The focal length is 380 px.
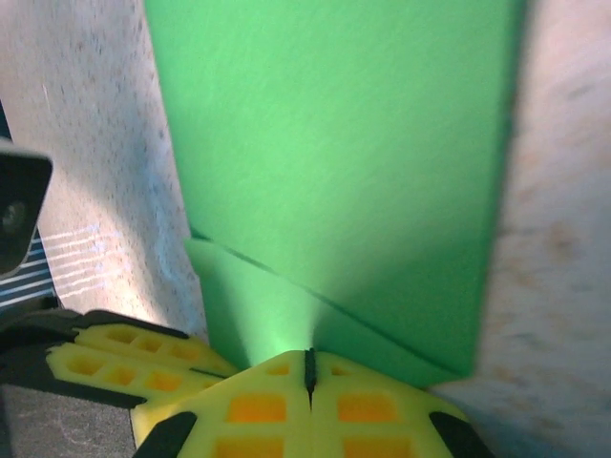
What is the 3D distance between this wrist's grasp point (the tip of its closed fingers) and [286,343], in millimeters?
13

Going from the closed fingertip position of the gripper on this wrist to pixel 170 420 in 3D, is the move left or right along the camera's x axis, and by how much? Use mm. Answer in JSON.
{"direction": "left", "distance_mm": 24}

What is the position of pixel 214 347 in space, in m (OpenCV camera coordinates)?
(-0.036, 0.044, 0.144)

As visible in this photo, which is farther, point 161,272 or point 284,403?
point 161,272

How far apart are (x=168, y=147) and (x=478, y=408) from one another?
119 mm

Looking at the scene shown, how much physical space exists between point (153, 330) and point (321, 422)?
4.10 inches

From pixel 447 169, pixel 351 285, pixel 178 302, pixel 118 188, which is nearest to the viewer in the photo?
pixel 447 169

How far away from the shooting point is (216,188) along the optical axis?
0.111 metres

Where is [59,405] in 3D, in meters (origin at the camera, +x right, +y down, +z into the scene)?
(-0.063, 0.044, 0.095)

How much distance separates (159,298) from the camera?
0.603 feet

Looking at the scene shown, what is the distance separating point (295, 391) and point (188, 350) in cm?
8.1

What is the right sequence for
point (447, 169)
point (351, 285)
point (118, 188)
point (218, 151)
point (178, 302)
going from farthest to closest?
point (118, 188) → point (178, 302) → point (218, 151) → point (351, 285) → point (447, 169)

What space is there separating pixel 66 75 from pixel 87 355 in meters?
0.175

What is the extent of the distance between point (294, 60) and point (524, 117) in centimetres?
4.5

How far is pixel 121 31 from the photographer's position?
0.136 meters

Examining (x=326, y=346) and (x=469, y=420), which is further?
(x=326, y=346)

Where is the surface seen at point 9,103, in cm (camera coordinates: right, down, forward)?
(-35.4, -15.4, 44.0)

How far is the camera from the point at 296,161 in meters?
0.081

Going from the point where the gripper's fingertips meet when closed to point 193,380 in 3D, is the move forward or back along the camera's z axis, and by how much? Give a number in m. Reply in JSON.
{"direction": "forward", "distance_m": 0.022}

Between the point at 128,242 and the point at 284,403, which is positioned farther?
the point at 128,242

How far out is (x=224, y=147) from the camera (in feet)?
0.334

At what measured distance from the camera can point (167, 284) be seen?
6.68 inches

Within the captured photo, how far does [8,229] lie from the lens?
12.0cm

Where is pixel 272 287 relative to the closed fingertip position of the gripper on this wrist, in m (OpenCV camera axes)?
(-0.011, -0.020, 0.008)

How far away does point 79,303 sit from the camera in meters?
0.424

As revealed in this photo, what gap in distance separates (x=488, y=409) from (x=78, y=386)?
10.0cm

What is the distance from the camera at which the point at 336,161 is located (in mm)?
73
